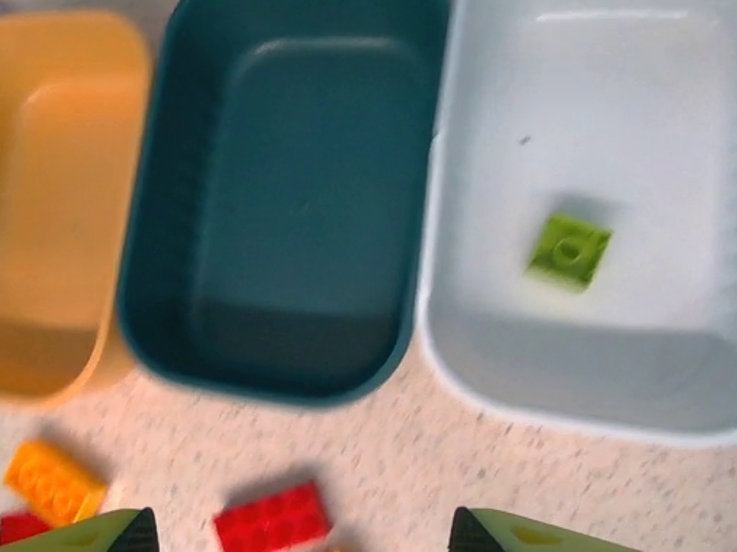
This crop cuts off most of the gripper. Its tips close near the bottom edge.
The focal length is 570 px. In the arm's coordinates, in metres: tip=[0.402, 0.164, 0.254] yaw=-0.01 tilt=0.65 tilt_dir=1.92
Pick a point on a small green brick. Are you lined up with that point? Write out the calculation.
Small green brick: at (572, 244)
Where the gripper would land if lowered straight down: (414, 445)
Offset right in the image ≈ 0.086 m
Offset up in the image ≈ 0.104 m
Image right, in the arm's axes = (cos(yaw), sin(yaw)) = (cos(-0.01), sin(-0.01)) = (1.000, -0.010)
Image up, in the arm's axes = (-sin(yaw), cos(yaw)) = (0.010, 1.000)
Move = offset right · image right + offset up · image up = 0.086 · (1.000, -0.010) + 0.104 · (0.010, 1.000) = (0.087, 0.103) m
Target = tip + move = (0.402, 0.164) + (0.087, 0.103) = (0.489, 0.267) m
Length of the move = √(0.087² + 0.103²) = 0.135 m
Lined up (within 0.02 m)? 0.135 ≥ 0.02, so no
